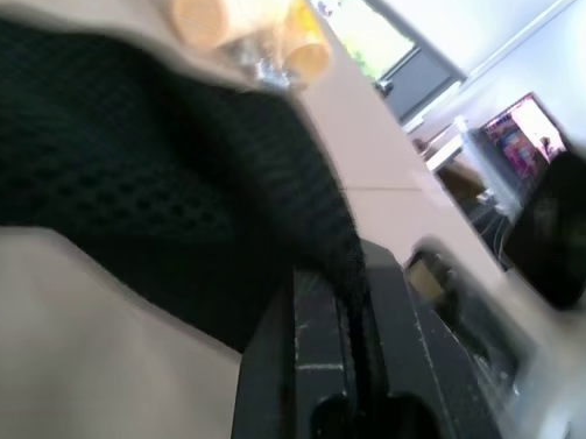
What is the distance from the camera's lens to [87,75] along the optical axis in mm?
87

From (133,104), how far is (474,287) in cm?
10.8

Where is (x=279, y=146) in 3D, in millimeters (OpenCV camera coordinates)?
(-3, -13, 82)

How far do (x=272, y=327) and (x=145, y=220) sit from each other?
2.7cm

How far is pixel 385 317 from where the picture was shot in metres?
0.07

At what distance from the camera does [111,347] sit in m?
0.16

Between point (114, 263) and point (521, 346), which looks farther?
point (521, 346)

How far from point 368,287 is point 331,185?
0.063 ft

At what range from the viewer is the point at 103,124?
82mm

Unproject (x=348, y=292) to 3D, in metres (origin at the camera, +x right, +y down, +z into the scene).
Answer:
(0.009, 0.011, 0.072)

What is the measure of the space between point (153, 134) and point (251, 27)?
0.957 ft

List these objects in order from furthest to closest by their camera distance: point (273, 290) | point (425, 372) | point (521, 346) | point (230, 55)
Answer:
1. point (230, 55)
2. point (521, 346)
3. point (273, 290)
4. point (425, 372)

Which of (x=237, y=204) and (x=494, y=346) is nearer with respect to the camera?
(x=237, y=204)

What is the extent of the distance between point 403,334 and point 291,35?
374 mm

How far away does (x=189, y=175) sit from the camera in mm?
83

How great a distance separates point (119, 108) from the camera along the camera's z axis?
8.5 centimetres

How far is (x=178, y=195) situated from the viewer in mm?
79

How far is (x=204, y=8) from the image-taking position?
315mm

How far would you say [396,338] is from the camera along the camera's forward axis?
6.5 centimetres

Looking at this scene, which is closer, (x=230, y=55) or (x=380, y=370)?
(x=380, y=370)

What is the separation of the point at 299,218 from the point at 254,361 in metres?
0.02

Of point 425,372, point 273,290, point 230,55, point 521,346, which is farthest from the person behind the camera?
point 230,55

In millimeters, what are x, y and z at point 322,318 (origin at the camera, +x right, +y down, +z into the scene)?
(4, 14, 67)
